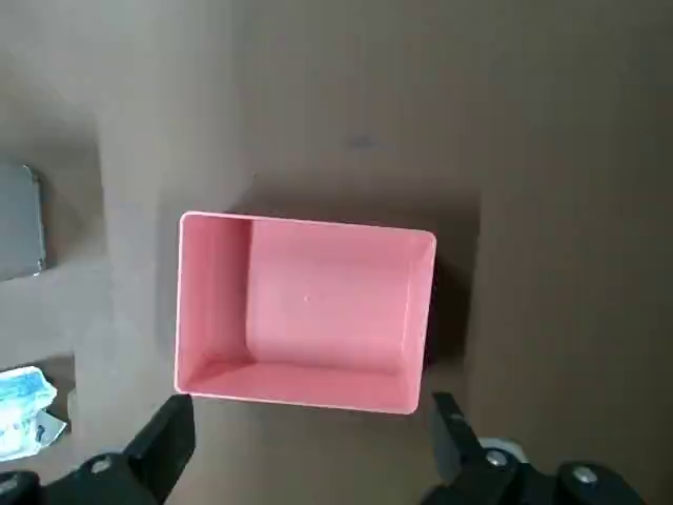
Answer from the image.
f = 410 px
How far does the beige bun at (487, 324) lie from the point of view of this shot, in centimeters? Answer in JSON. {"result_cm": null}
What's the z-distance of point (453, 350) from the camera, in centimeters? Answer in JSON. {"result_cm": 62.2}
